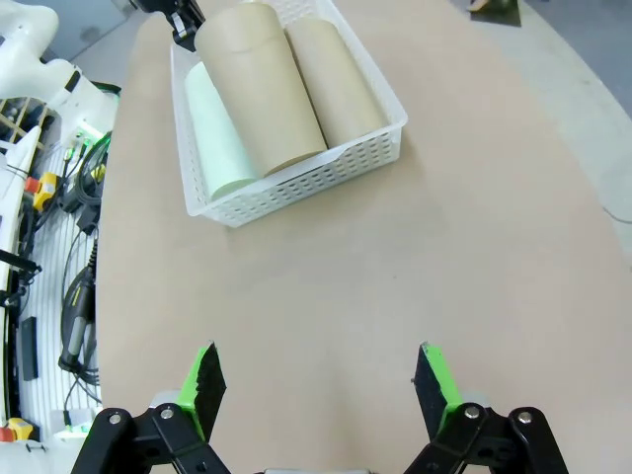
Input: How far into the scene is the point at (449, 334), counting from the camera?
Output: approximately 28.2 centimetres
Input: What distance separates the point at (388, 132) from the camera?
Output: approximately 28.7 centimetres
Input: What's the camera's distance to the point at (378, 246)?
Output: approximately 32.7 centimetres
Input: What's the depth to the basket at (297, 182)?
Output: approximately 32.4 centimetres
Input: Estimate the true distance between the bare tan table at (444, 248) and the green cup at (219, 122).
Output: approximately 24.1 centimetres
